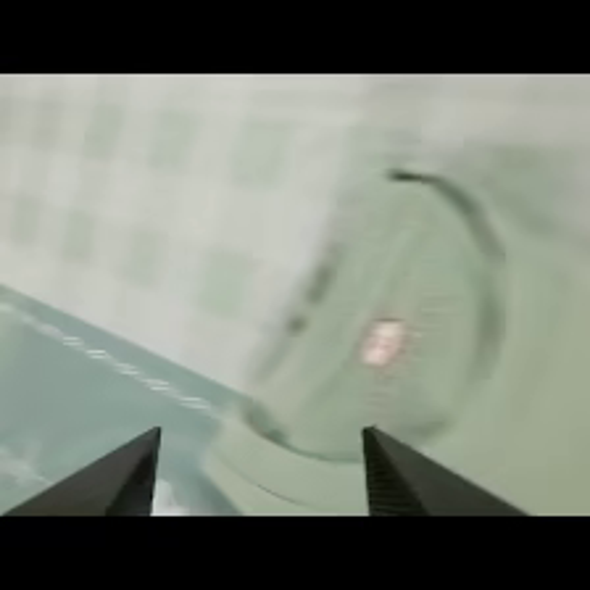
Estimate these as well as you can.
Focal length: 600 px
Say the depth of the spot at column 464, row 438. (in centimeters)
about 27.7 centimeters
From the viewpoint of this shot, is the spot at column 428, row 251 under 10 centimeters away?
no
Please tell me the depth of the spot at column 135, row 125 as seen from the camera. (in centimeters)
about 42.6 centimeters
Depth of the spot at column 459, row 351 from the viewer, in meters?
about 0.278 meters
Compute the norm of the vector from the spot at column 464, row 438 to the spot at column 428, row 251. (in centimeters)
about 8.9 centimeters
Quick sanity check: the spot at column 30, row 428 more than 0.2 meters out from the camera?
yes
